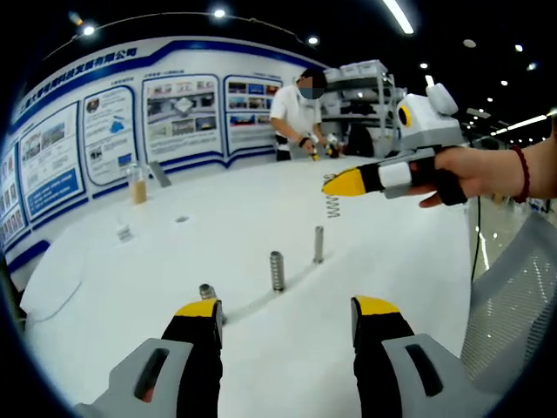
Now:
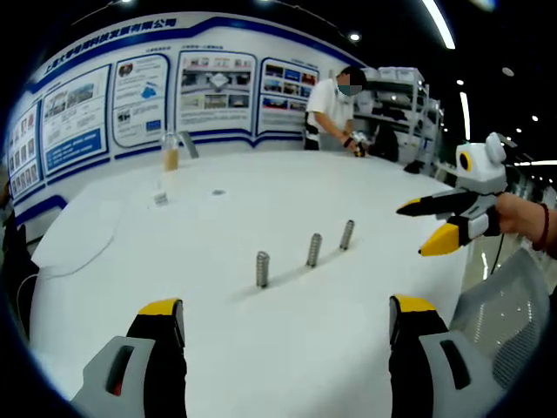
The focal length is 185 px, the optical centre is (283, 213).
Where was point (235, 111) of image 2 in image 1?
[204, 134]
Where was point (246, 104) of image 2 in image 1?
[214, 126]
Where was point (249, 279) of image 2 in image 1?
hidden
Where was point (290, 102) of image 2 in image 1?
[257, 116]
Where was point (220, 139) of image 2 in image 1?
[193, 165]
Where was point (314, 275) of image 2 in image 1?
[281, 301]
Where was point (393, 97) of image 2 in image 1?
[360, 94]
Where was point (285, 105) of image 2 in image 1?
[253, 121]
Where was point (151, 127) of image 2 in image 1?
[124, 162]
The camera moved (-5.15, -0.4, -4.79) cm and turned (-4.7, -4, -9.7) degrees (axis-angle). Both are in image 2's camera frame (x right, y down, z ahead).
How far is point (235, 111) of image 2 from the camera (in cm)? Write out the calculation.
Match in image 1: (204, 134)
Lens distortion: too large to triangulate
Estimated depth ≈ 194.3 cm
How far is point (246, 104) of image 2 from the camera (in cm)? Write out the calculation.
Match in image 1: (214, 126)
Lens distortion: too large to triangulate
Estimated depth ≈ 196.8 cm
